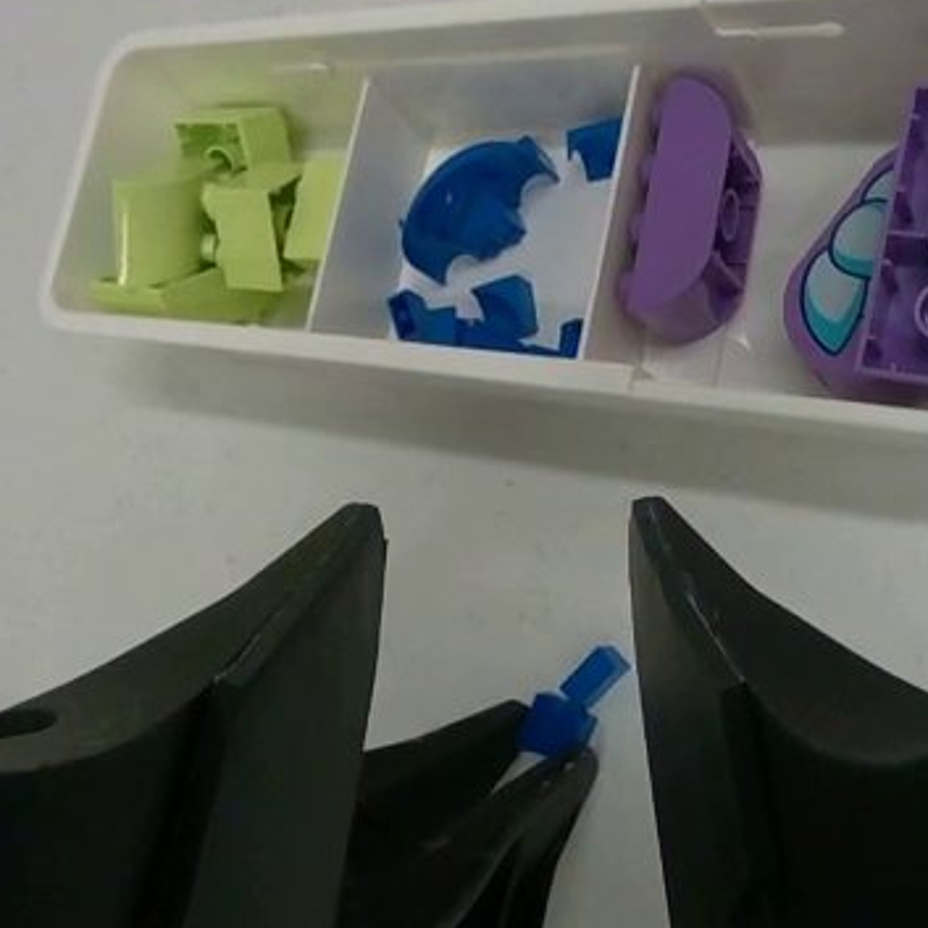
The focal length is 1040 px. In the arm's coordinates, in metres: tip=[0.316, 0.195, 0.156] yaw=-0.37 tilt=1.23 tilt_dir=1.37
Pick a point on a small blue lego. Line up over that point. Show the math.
Small blue lego: pixel (556, 729)
Going straight down, the gripper lands at: (756, 610)
Gap right in the picture: about -0.055 m
Gap up in the picture: about -0.028 m
Picture right, in the arm's axes = (cos(yaw), sin(yaw)) = (cos(-0.37), sin(-0.37)) = (0.932, -0.362)
Picture up, in the arm's axes = (-sin(yaw), cos(yaw)) = (0.362, 0.932)
Move = gap right * picture right + gap up * picture up = -0.055 * (0.932, -0.362) + (-0.028) * (0.362, 0.932) = (-0.061, -0.006) m
New position = tip + move = (0.316, 0.195) + (-0.061, -0.006) = (0.255, 0.189) m
Distance to move = sqrt((-0.061)^2 + (-0.006)^2) = 0.061 m
Lined up to begin with (within 0.02 m)? 0.061 >= 0.02, so no
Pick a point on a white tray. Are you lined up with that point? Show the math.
White tray: pixel (818, 64)
Going straight down, the gripper lands at: (756, 610)
Gap right in the picture: about 0.037 m
Gap up in the picture: about 0.124 m
Picture right, in the arm's axes = (cos(yaw), sin(yaw)) = (cos(-0.37), sin(-0.37)) = (0.932, -0.362)
Picture up, in the arm's axes = (-sin(yaw), cos(yaw)) = (0.362, 0.932)
Move = gap right * picture right + gap up * picture up = 0.037 * (0.932, -0.362) + 0.124 * (0.362, 0.932) = (0.079, 0.102) m
New position = tip + move = (0.316, 0.195) + (0.079, 0.102) = (0.395, 0.297) m
Distance to move = sqrt(0.079^2 + 0.102^2) = 0.129 m
Lined up (within 0.02 m)? 0.129 >= 0.02, so no
